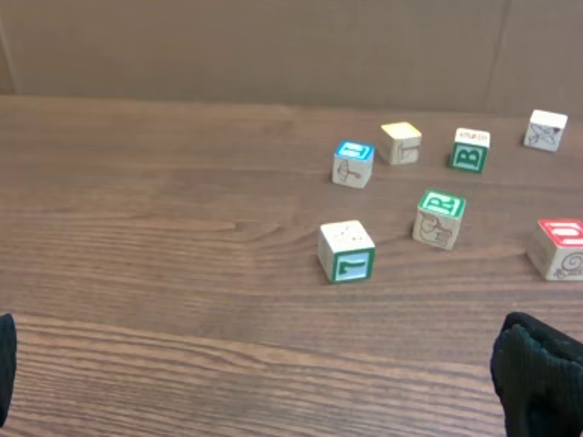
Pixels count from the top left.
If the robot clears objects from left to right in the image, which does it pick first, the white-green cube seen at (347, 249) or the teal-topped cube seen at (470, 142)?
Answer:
the white-green cube
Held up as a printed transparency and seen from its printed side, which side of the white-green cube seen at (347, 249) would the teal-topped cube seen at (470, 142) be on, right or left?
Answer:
right
